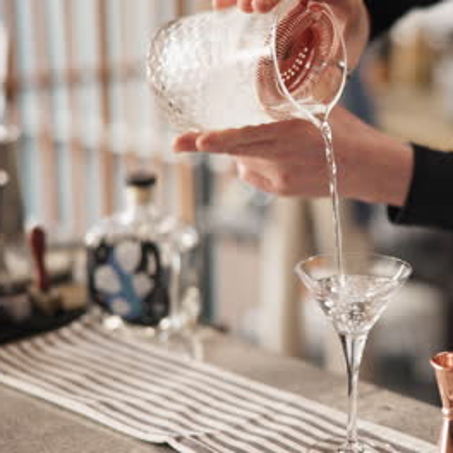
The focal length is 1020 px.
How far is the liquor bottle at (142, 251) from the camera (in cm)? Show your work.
Edges: (143, 170), (143, 327)
True size ≈ 24.3 cm
Size in the image = 327 − 170 = 157 px
Depth = focal length × true size ÷ size in the image = 1020 × 24.3 ÷ 157 = 157.9 cm
